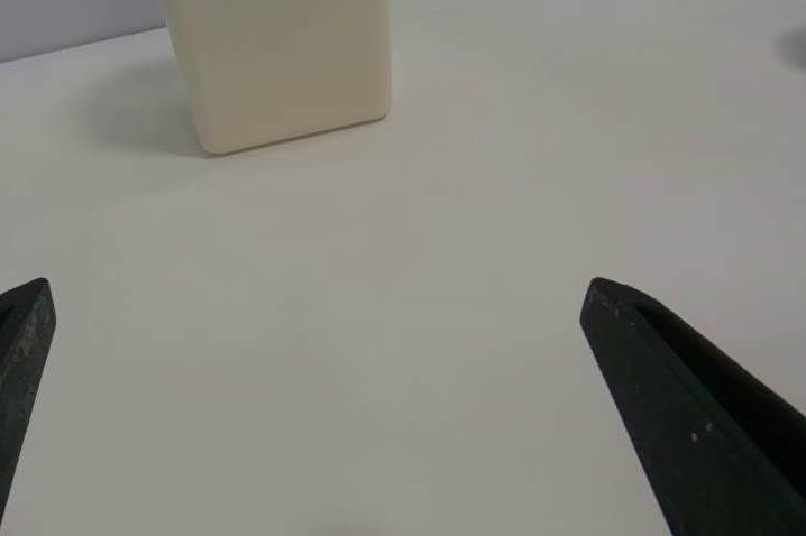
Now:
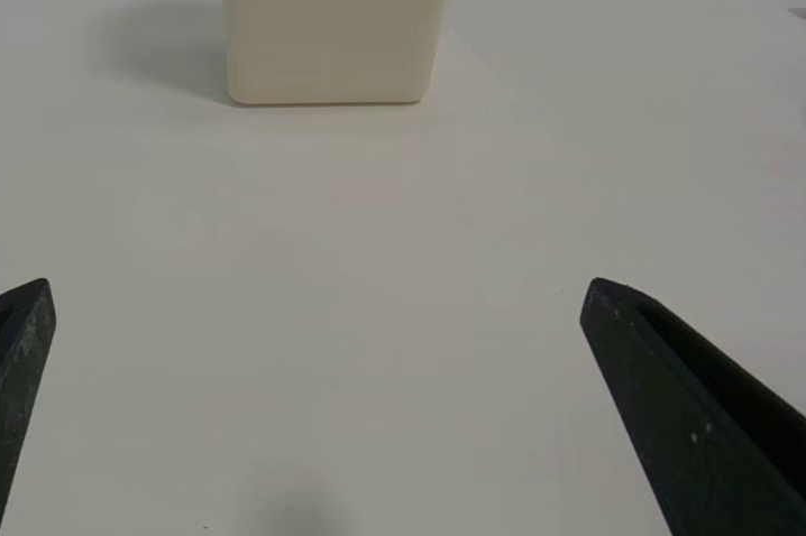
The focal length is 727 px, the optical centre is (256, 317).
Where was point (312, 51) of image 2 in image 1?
[272, 90]
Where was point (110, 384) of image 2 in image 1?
[128, 450]
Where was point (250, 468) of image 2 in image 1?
[270, 508]
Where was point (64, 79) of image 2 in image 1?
[49, 162]
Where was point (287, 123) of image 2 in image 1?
[263, 163]
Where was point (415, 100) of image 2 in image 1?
[383, 115]
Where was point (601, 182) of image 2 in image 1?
[574, 159]
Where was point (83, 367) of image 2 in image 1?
[101, 438]
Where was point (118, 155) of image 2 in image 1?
[108, 226]
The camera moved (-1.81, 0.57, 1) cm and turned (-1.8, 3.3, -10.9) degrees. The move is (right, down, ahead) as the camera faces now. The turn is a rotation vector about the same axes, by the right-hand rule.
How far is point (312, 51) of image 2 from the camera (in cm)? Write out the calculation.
In image 1: (272, 90)
Lens distortion: small
Without the rotation = (272, 90) rotated by (1.8, -3.3, 10.9) degrees = (276, 68)
Parallax in x = 276 - 312 = -36 px
Pixels from centre = 276 - 256 = 20 px
Depth = (focal length * move right - pixels from centre * move ahead) / parallax = (727 * (-1.81) - 20 * 1) / (-36) = (-1315.87 - 20) / (-36) = -1335.87 / (-36) = 37.1 cm
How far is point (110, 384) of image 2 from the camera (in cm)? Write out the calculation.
In image 1: (128, 450)
Lens distortion: small
Without the rotation = (128, 450) rotated by (1.8, -3.3, 10.9) degrees = (64, 397)
Parallax in x = 64 - 110 = -46 px
Pixels from centre = 64 - 256 = -192 px
Depth = (focal length * move right - pixels from centre * move ahead) / parallax = (727 * (-1.81) - (-192) * 1) / (-46) = (-1315.87 - (-192)) / (-46) = -1123.87 / (-46) = 24.4 cm
